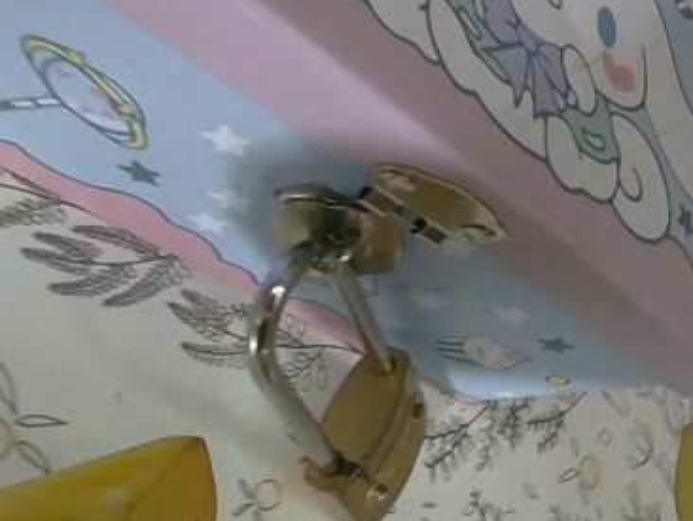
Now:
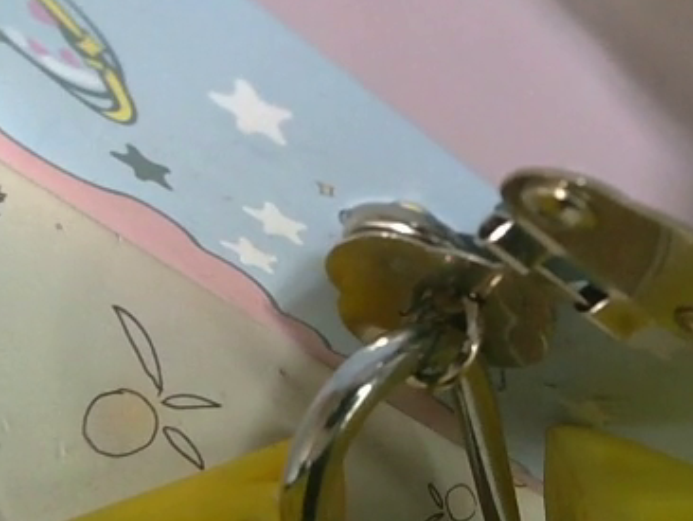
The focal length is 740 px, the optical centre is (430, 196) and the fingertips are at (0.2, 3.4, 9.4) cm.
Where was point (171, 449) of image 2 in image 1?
[21, 459]
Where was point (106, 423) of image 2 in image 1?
out of view
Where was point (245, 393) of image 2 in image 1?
[88, 412]
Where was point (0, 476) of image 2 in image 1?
out of view
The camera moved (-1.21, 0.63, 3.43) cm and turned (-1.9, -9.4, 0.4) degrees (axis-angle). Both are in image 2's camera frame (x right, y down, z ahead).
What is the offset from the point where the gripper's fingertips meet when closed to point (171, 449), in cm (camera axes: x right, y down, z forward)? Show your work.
Match in image 1: (21, 459)
Lens distortion: small
Without the rotation = (21, 459) rotated by (1.9, 9.4, -0.4) degrees = (172, 416)
Parallax in y = 416 - 449 = -33 px
Pixels from centre = 416 - 196 = 220 px
Depth = (focal length * move down - pixels from centre * move ahead) / parallax = (740 * 0.63 - 220 * 3.43) / (-33) = (466.2 - 754.6) / (-33) = -288.4 / (-33) = 8.7 cm
Right of the camera = (x - centre x) * depth / focal length = (171 - 430) * 8.7 / 740 = -3.0 cm
Down from the camera = (y - centre y) * depth / focal length = (449 - 196) * 8.7 / 740 = 3.0 cm
Offset = (right, down, depth) - fingertips = (-3.0, 3.0, 8.7) - (0.2, 3.4, 9.4) = (-3.2, -0.4, -0.7) cm
Is that point where the fingertips would close? maybe
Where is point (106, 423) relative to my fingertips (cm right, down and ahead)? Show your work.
Match in image 1: out of view, so can't triangulate
Depth by eye ~ 8.7 cm
Right of the camera = (x - centre x) * depth / focal length = (106 - 430) * 8.7 / 740 = -3.8 cm
Down from the camera = (y - centre y) * depth / focal length = (423 - 196) * 8.7 / 740 = 2.7 cm
Offset = (right, down, depth) - fingertips = (-3.8, 2.7, 8.7) - (0.2, 3.4, 9.4) = (-4.0, -0.7, -0.7) cm
Is that point where the fingertips would close? maybe
